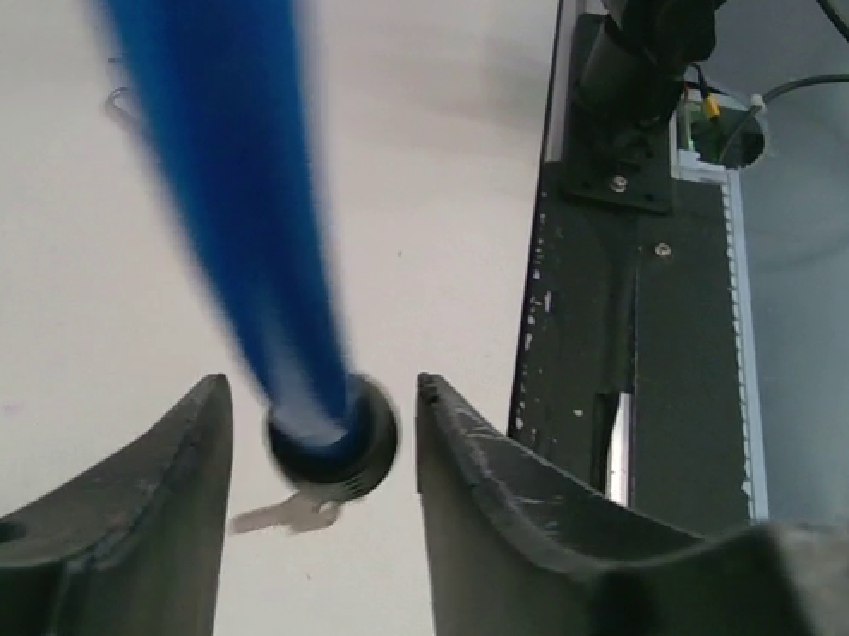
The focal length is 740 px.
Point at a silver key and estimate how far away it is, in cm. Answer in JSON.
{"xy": [294, 518], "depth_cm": 35.9}
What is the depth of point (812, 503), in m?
0.369
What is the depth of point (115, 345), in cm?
41.1
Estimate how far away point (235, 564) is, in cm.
34.7
